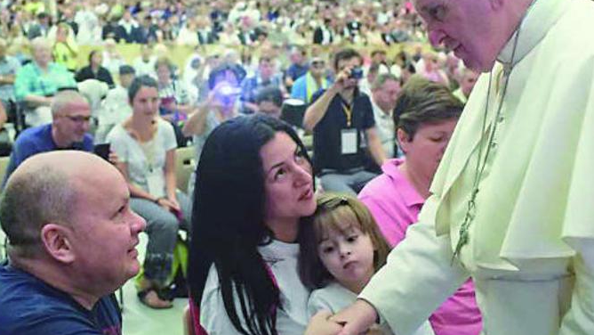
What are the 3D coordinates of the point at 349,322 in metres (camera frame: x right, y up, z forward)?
(0.12, -0.34, 1.83)

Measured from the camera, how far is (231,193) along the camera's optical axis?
206 cm

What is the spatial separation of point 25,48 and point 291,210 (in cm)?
1164

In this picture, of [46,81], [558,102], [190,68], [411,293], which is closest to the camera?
[558,102]

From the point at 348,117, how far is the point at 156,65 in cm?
391

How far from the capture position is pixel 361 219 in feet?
7.14

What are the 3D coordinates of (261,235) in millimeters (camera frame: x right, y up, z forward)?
(-89, -172, 2095)

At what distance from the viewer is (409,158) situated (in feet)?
9.22

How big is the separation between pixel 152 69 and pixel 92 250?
33.7ft

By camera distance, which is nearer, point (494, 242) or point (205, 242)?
point (494, 242)

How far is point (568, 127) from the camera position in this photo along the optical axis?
4.74 ft

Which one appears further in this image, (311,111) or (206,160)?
(311,111)

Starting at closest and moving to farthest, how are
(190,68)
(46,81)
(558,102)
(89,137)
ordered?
(558,102), (89,137), (46,81), (190,68)

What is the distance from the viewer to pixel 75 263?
5.40ft

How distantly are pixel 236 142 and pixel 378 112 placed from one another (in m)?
4.33

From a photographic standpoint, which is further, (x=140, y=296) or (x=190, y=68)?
(x=190, y=68)

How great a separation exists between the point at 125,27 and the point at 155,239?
44.3 ft

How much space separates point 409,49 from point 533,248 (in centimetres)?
1689

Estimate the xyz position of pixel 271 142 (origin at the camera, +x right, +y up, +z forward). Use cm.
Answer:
(-6, 6, 208)

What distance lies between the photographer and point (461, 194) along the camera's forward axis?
1740 millimetres

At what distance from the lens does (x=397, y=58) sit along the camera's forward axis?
14344 millimetres

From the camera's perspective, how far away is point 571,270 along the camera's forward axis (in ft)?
4.96

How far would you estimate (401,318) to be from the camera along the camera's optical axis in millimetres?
1850
